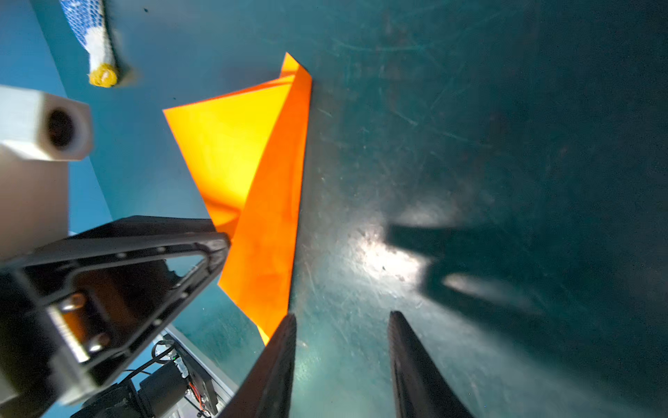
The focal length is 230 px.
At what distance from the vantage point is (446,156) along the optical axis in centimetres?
8.3

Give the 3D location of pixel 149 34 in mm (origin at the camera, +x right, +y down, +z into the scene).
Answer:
(-157, -126, 197)

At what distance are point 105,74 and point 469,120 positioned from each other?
0.37 metres

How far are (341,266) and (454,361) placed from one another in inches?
2.50

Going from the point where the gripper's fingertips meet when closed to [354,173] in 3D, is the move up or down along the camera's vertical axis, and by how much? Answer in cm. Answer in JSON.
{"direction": "up", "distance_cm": 6.0}

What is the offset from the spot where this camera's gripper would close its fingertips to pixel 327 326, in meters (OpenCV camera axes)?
(-0.004, 0.028, 0.055)

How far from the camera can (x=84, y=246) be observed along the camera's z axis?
106 millimetres

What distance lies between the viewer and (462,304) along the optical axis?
0.09 metres

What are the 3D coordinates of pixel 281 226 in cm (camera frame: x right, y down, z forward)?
(-3.2, 1.8, 14.0)

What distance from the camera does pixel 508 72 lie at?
67mm

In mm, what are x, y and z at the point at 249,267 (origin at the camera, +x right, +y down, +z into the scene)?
(-53, 43, 147)

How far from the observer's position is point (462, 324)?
0.10 m

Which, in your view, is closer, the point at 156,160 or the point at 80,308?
the point at 80,308

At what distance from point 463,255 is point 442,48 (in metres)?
0.07

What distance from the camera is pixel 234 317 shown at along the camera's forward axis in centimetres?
24.2

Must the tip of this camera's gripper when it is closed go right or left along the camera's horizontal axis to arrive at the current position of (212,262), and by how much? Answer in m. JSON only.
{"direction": "left", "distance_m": 0.074}

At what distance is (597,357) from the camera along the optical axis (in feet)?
0.23

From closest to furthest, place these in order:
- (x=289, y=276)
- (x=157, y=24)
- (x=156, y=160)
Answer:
1. (x=289, y=276)
2. (x=157, y=24)
3. (x=156, y=160)

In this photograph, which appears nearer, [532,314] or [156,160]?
[532,314]

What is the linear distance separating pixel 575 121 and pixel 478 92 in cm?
2.5

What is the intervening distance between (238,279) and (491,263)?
0.446ft

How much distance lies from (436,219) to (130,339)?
15.5 cm

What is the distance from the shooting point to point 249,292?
0.501 feet

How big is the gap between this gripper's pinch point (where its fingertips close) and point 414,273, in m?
0.04

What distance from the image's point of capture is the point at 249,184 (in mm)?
135

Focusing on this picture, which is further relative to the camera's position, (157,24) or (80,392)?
(157,24)

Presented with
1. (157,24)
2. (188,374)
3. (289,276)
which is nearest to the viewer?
(289,276)
